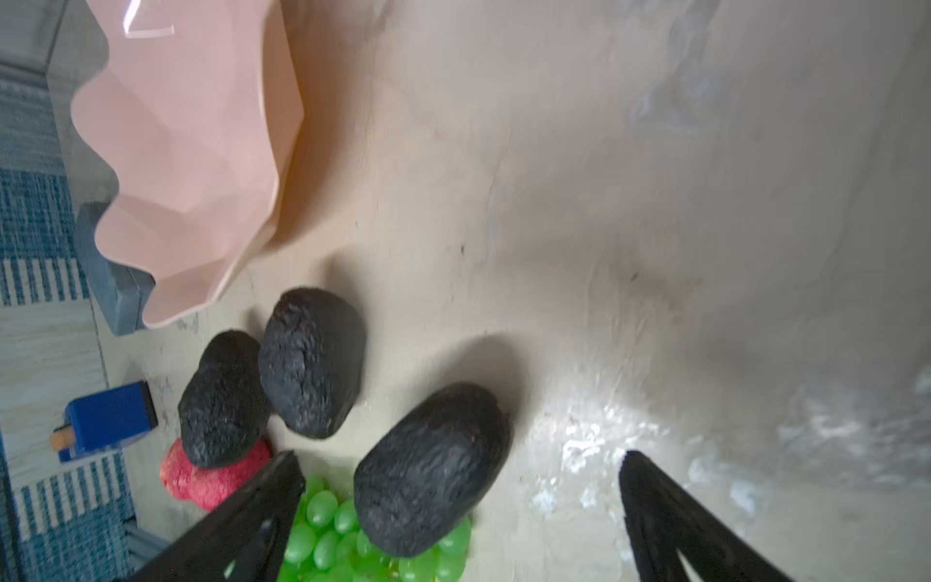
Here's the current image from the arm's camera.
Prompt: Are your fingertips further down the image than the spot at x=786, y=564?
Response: No.

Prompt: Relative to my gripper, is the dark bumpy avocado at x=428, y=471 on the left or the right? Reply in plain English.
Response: The dark bumpy avocado at x=428, y=471 is positioned to the gripper's left.

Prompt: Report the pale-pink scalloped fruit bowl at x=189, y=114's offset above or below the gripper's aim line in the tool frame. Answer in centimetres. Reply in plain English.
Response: The up/down move of the end effector in its own frame that lines it up with the pale-pink scalloped fruit bowl at x=189, y=114 is 8.5 cm up.

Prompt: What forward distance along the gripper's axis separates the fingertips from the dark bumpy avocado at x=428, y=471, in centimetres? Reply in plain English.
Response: Projected onto the approach axis, the distance from the fingertips to the dark bumpy avocado at x=428, y=471 comes to 2.7 cm.

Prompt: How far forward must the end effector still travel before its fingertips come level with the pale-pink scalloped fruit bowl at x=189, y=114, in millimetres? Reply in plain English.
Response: Along the gripper's pointing direction, the pale-pink scalloped fruit bowl at x=189, y=114 lies ahead of the fingertips by 248 mm.

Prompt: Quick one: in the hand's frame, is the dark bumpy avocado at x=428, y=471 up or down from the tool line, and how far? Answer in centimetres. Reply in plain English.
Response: The up/down move of the end effector in its own frame that lines it up with the dark bumpy avocado at x=428, y=471 is 3.7 cm down.

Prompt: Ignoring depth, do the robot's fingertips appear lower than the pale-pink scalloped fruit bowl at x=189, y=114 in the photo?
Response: Yes.

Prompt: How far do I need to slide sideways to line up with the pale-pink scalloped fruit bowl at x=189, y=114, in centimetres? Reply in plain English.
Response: The sideways correction needed to align the end effector with the pale-pink scalloped fruit bowl at x=189, y=114 is 22.5 cm to the left.

